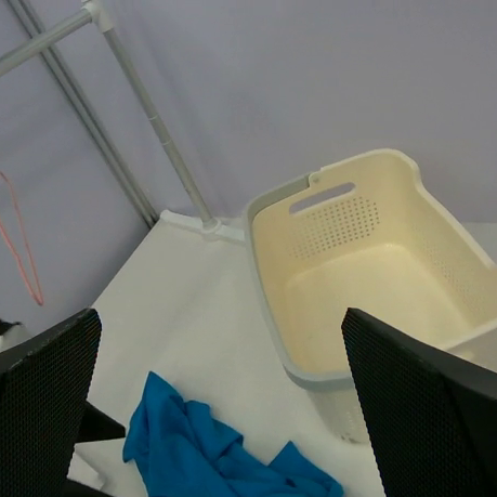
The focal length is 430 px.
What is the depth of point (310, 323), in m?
0.712
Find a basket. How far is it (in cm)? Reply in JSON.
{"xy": [355, 235], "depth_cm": 76.1}
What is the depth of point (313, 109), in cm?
71.3
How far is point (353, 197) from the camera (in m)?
0.714
